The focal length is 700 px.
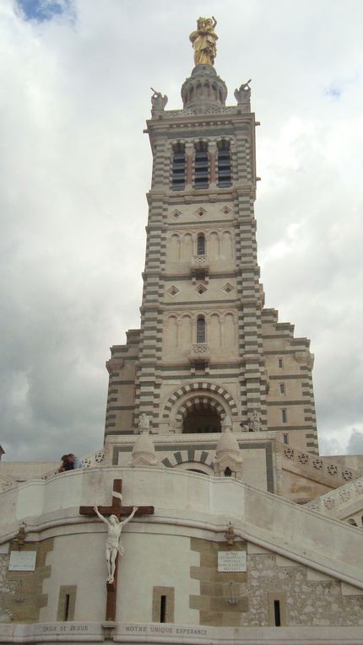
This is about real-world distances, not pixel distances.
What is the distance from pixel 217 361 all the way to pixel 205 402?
6.84 ft

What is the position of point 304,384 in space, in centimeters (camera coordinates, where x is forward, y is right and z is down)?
(3806, 666, 334)

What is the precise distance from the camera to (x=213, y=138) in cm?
4250

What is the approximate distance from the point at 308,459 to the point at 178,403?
25.5 ft

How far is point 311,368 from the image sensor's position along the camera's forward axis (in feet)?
129

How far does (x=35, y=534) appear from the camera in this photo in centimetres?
1809

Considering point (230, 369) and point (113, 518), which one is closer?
point (113, 518)

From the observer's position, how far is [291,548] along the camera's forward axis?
56.3 feet

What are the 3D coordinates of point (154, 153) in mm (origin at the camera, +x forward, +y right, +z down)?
(42375, -1656, -10241)

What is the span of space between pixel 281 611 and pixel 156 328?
2005 centimetres

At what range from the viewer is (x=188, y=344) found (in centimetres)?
3491

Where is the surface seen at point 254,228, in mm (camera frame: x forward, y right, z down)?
(38406, 3994, -5172)

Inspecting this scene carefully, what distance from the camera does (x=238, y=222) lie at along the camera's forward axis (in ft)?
126

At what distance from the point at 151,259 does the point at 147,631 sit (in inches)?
951

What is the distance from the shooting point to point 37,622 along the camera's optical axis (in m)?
16.8

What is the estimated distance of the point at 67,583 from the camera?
1678 centimetres

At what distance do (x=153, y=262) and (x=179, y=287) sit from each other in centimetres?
207

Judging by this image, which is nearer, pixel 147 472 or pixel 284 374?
pixel 147 472

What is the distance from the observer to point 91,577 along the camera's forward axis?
54.7 feet

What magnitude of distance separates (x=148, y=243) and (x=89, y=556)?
77.6 ft

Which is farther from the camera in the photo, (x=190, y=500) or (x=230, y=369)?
(x=230, y=369)
